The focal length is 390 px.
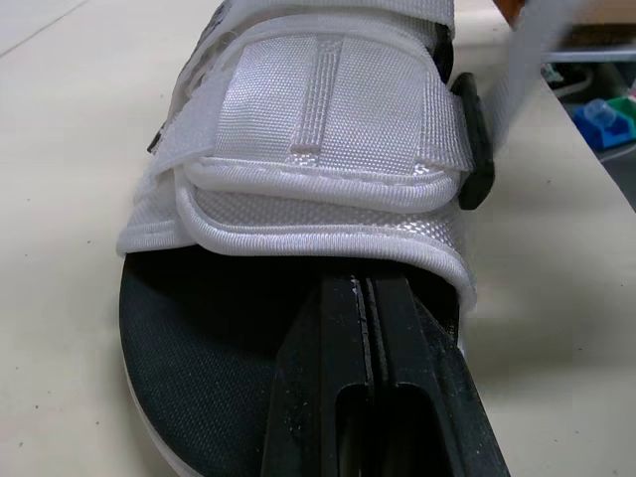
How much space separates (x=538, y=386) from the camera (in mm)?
95

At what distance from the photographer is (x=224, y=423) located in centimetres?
8.7

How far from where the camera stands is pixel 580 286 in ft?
0.371

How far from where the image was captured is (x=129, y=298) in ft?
0.356

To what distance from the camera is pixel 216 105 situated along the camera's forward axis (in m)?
0.093

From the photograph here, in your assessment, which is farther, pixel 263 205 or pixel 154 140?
pixel 154 140

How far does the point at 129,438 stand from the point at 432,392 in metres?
0.071

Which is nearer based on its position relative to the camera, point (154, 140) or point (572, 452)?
point (572, 452)

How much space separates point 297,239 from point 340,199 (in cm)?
1.2

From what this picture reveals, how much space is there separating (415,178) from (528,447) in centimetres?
6.4

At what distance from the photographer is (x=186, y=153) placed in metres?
0.091

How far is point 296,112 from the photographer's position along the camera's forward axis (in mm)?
88

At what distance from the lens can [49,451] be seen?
9.0cm

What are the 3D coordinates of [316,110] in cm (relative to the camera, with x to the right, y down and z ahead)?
(-0.1, -2.9, 8.8)

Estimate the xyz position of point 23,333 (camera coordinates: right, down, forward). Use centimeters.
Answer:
(-8.4, 2.7, 11.1)

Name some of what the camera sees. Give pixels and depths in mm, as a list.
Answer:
- black insole (190, 348): 98 mm

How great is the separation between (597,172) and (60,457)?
0.627 ft
